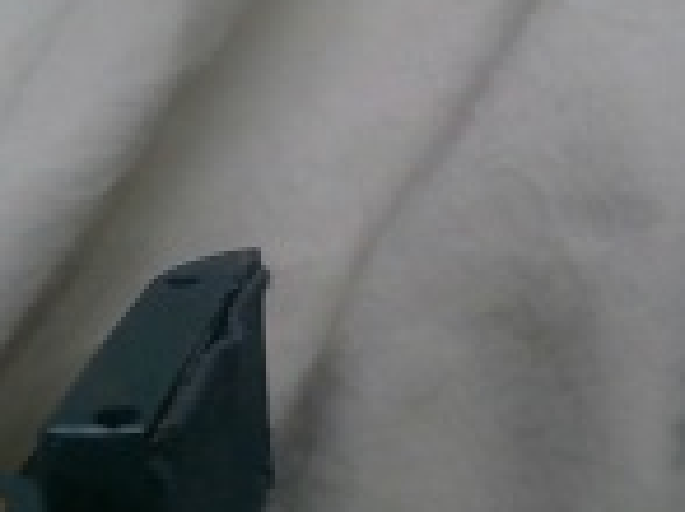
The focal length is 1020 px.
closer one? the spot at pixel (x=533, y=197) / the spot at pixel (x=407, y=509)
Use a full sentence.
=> In this photo, of the spot at pixel (x=533, y=197) and the spot at pixel (x=407, y=509), the one closer to the camera is the spot at pixel (x=407, y=509).
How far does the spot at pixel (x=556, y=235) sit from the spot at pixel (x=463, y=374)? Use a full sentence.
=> As the crow flies, the spot at pixel (x=463, y=374) to the spot at pixel (x=556, y=235) is 26 mm.
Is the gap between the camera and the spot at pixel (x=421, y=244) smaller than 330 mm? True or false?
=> true
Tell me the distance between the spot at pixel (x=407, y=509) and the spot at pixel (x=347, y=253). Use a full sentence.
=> The spot at pixel (x=347, y=253) lies at a distance from the spot at pixel (x=407, y=509) of about 38 mm.
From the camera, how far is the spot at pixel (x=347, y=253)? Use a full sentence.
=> The spot at pixel (x=347, y=253) has a depth from the camera of 135 mm.
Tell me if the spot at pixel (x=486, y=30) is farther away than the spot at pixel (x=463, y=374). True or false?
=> true
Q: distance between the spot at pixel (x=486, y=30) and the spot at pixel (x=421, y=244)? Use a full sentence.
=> The real-world distance between the spot at pixel (x=486, y=30) and the spot at pixel (x=421, y=244) is approximately 45 mm.
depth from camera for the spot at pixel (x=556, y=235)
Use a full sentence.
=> The distance between the lens and the spot at pixel (x=556, y=235) is 142 mm.
